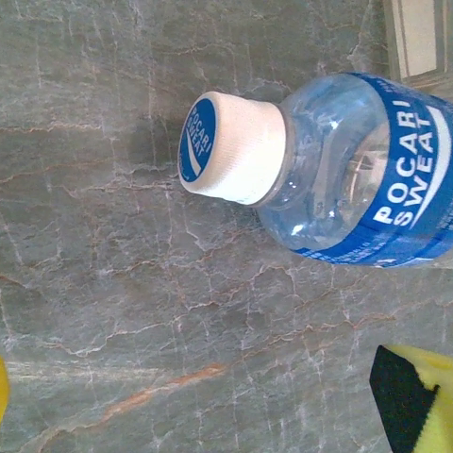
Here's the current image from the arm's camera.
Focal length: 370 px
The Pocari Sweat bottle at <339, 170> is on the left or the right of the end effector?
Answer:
Looks like right.
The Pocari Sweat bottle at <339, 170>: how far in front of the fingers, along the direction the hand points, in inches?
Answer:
1.4 inches along the approach axis.
